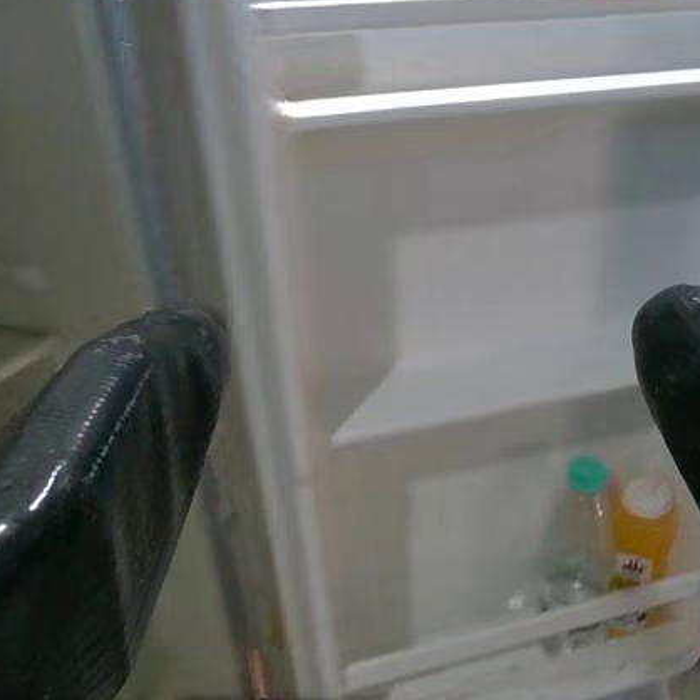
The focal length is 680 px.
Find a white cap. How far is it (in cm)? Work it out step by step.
Location: (647, 498)
Edges: (622, 497), (674, 497)
Size in the image = 674 − 622 = 52 px
Real size ≈ 4.3 cm
Depth = focal length × real size ÷ size in the image = 680 × 4.3 ÷ 52 = 56.2 cm
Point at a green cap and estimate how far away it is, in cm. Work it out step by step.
Location: (586, 473)
Edges: (568, 474), (610, 474)
Size in the image = 610 − 568 = 42 px
Real size ≈ 3.3 cm
Depth = focal length × real size ÷ size in the image = 680 × 3.3 ÷ 42 = 53.4 cm
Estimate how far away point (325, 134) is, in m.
0.34
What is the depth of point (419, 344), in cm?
47.7
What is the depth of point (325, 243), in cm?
42.1
